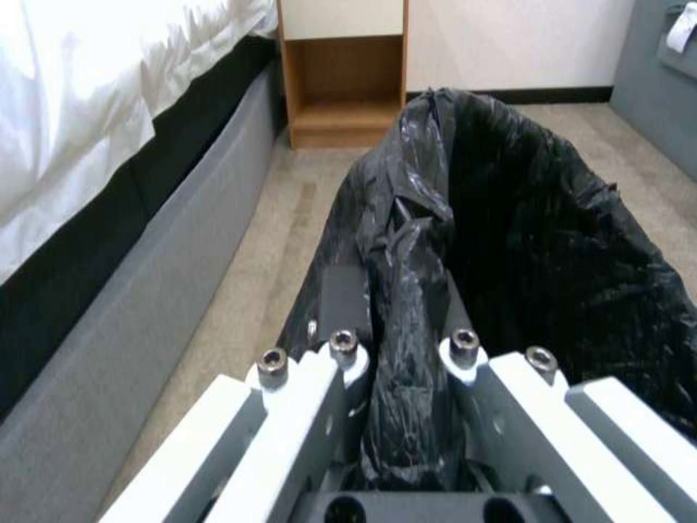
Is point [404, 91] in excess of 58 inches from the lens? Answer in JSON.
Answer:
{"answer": false}
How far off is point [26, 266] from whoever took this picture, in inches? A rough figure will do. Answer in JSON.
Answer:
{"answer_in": 15}
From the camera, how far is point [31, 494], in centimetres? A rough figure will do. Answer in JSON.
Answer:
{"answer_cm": 38}
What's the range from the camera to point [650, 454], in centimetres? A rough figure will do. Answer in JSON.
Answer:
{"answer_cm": 6}
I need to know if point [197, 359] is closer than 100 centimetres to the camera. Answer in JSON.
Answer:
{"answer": true}
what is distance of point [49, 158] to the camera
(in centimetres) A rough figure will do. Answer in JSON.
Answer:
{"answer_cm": 36}
